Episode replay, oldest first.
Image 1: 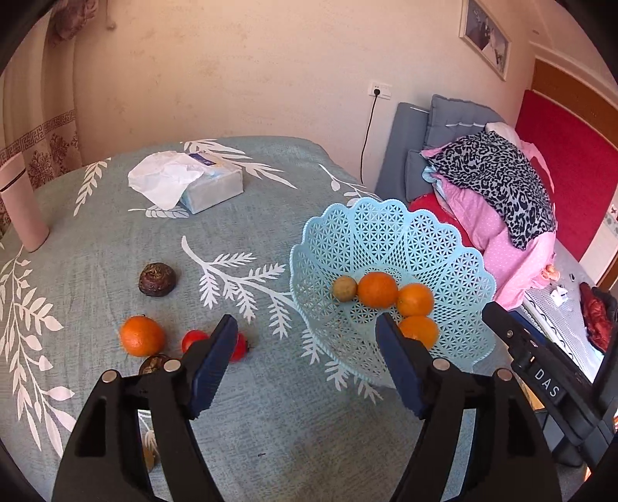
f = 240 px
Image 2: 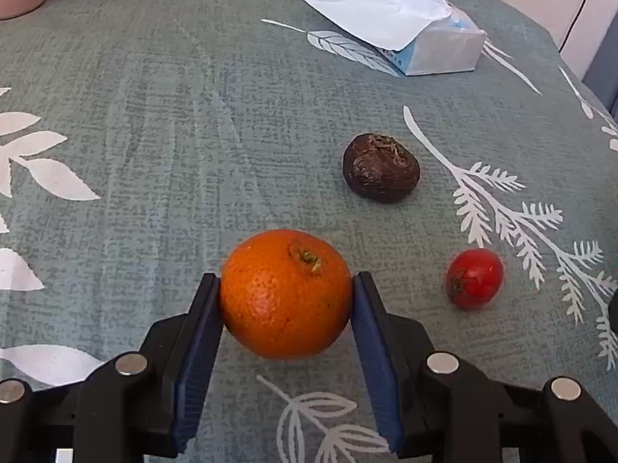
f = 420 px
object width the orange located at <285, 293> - 3.6 cm.
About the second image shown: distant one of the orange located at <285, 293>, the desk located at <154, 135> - The desk.
